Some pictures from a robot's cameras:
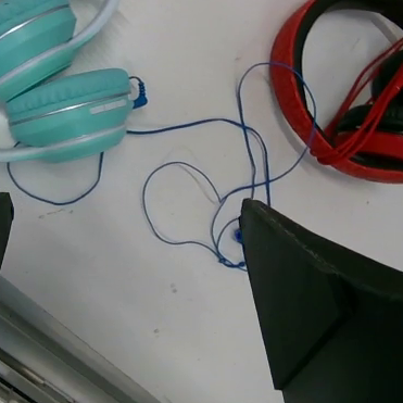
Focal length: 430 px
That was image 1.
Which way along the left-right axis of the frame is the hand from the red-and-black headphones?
left

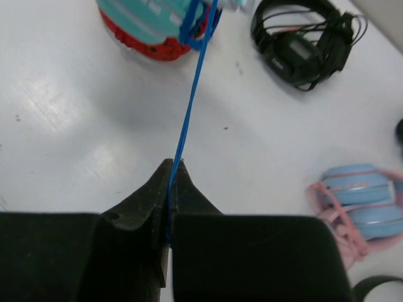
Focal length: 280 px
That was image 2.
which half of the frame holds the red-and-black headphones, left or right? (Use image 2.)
right

